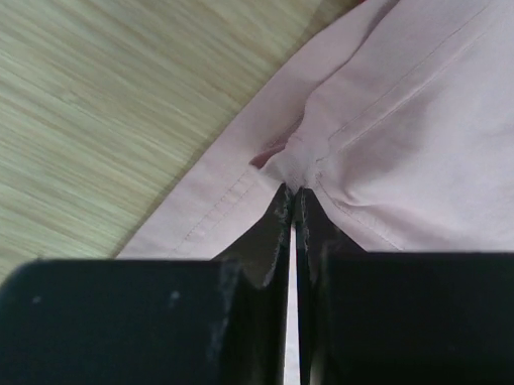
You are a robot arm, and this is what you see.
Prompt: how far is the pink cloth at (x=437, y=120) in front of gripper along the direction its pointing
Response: 2.9 cm

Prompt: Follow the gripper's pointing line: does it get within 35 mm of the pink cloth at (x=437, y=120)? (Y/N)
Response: N

